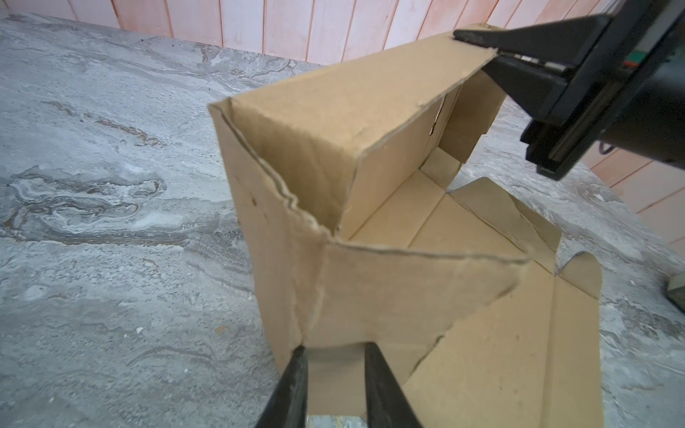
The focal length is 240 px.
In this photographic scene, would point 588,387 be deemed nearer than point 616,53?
No

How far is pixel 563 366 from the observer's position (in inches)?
8.71

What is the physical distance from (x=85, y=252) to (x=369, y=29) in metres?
0.499

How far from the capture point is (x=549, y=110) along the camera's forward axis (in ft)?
0.456

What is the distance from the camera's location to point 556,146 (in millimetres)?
149

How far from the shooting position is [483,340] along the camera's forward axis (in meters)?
0.215

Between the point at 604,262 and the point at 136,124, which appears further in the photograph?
the point at 604,262

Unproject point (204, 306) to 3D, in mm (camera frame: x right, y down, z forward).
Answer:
(-98, 60, 180)

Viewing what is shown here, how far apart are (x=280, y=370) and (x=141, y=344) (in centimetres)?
9.3

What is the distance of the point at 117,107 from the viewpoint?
0.265 m

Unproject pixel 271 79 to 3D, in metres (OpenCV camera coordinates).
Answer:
(-0.100, -0.207, 0.377)

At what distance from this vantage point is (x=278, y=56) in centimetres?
42.3

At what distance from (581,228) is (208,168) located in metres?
0.540

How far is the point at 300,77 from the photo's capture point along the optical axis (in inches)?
3.54

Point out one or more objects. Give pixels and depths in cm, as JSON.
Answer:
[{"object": "box", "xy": [428, 63], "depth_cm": 11.9}]

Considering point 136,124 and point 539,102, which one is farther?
point 136,124

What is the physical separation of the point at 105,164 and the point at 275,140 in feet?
0.818

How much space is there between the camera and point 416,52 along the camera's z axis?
129 millimetres
